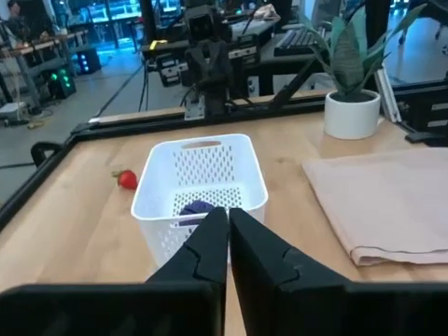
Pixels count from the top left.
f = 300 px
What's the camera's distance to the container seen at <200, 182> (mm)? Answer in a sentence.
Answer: In camera coordinates, the container seen at <200, 182> has a depth of 506 millimetres.
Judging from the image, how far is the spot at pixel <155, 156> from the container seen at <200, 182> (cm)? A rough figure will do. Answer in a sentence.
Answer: A straight line from the spot at pixel <155, 156> to the container seen at <200, 182> would be 9 centimetres long.
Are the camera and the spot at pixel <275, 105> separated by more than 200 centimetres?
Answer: no
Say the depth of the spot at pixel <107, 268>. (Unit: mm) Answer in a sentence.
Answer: The spot at pixel <107, 268> is at a depth of 366 millimetres.
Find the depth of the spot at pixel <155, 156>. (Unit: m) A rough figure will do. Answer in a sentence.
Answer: The camera sees the spot at pixel <155, 156> at a depth of 0.46 metres.
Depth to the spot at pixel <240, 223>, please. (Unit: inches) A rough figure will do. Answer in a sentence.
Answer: The camera sees the spot at pixel <240, 223> at a depth of 4 inches.
